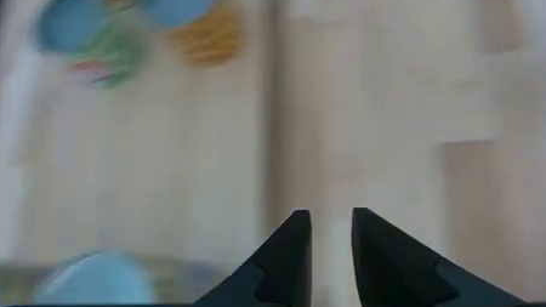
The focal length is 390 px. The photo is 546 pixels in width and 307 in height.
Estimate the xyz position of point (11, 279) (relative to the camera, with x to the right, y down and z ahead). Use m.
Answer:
(-0.146, 0.070, 0.224)

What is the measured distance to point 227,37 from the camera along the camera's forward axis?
319 mm

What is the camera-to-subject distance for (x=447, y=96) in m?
0.317

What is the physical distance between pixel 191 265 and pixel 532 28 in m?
0.328

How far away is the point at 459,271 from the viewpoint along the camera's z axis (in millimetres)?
67

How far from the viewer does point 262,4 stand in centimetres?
34.7

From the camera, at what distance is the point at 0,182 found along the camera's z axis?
42.2 centimetres

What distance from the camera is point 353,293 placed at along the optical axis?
28.9cm

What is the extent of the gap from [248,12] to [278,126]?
10.3cm

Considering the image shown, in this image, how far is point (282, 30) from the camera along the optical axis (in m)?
0.386

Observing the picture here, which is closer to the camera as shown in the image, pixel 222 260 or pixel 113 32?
pixel 222 260

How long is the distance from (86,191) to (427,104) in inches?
11.49

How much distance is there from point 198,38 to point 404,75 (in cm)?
17.4

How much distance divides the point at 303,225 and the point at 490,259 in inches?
9.32

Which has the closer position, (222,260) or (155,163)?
(222,260)

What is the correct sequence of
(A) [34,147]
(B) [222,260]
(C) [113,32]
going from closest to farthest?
(B) [222,260], (C) [113,32], (A) [34,147]

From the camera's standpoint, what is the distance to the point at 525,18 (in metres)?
0.319

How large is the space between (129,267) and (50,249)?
177 mm

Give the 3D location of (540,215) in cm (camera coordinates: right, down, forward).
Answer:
(19.2, 4.4, 26.9)

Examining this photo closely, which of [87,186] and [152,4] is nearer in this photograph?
[152,4]

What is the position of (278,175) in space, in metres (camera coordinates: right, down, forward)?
(0.005, 0.019, 0.337)

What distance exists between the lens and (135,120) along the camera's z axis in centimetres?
34.2

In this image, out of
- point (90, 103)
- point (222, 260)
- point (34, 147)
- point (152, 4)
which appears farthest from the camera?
point (34, 147)
